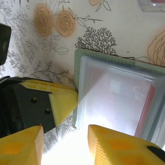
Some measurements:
### In gripper terms, how much left/right and up/down until the tool tip points at the red credit card at (151,100)? No need to be exact.
Right by 6 centimeters, up by 2 centimeters

